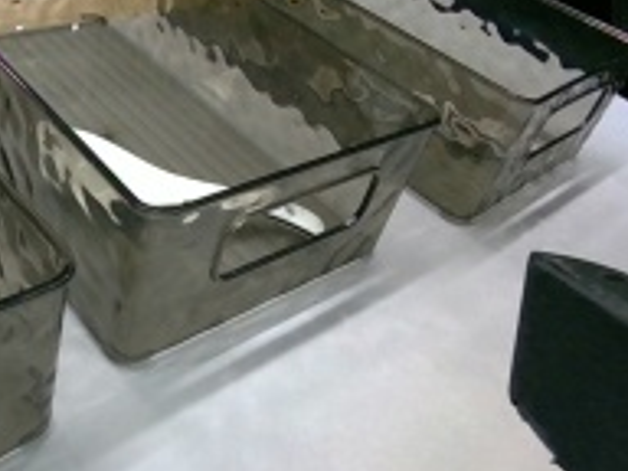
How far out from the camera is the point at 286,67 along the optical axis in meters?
0.357

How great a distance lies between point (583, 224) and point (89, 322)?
292 mm

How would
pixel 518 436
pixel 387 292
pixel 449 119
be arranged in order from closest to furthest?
pixel 518 436 < pixel 387 292 < pixel 449 119

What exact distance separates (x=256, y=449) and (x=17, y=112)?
149 millimetres

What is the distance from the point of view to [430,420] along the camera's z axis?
28.3 cm

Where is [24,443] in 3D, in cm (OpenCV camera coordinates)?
(-9.3, 6.7, 21.6)

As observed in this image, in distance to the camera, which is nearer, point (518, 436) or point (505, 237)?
point (518, 436)

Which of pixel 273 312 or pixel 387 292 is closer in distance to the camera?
pixel 273 312

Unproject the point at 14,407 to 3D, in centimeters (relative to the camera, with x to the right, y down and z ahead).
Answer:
(-8.8, 5.1, 19.8)

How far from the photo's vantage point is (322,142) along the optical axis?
357 mm

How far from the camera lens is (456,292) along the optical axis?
13.67 inches

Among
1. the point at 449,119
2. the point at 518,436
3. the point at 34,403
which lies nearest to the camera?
the point at 34,403

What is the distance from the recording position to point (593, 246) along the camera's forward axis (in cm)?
41.4

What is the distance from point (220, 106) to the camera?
0.402 m

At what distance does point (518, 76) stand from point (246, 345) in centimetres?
30.4

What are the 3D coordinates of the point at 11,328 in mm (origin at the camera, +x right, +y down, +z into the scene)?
(-78, 24, 172)

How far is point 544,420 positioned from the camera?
0.093 m

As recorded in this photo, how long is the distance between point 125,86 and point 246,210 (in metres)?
0.199

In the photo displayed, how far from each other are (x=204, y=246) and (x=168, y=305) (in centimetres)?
2.7

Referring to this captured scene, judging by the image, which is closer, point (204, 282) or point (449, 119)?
point (204, 282)

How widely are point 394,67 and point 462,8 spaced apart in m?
0.158

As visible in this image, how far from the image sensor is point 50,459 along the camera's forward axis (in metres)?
0.218

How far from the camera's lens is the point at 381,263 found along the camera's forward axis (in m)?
0.348
